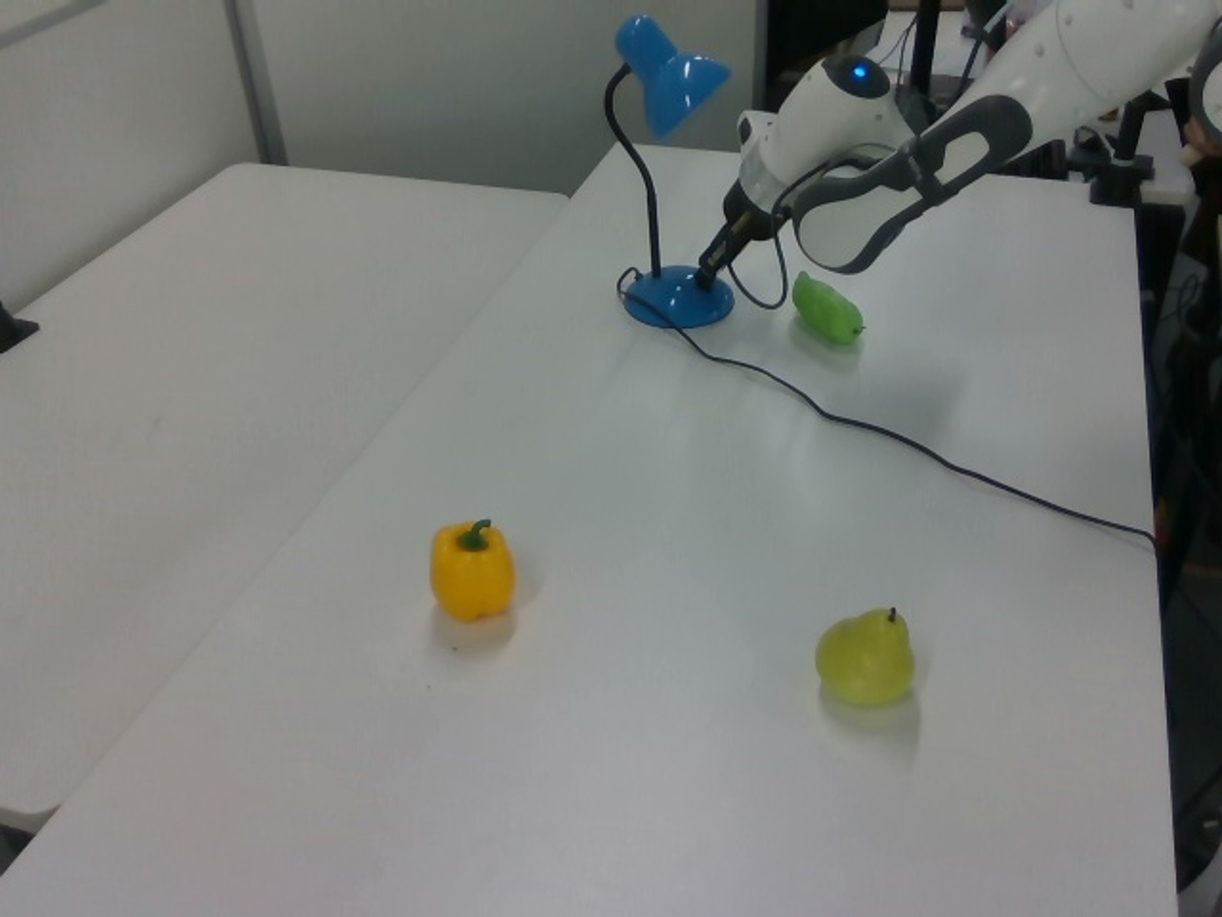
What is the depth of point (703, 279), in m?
1.44
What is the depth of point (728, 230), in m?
1.34
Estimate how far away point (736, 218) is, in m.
1.32
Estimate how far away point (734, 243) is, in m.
1.34
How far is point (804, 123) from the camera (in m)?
1.18
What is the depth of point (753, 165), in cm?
126.4
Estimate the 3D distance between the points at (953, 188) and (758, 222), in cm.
28.4
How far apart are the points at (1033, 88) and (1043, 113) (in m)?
0.02
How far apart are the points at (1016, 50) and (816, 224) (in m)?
0.24
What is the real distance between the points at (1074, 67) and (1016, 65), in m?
0.05
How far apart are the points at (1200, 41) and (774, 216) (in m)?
0.47
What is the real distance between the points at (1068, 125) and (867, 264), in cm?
22.5
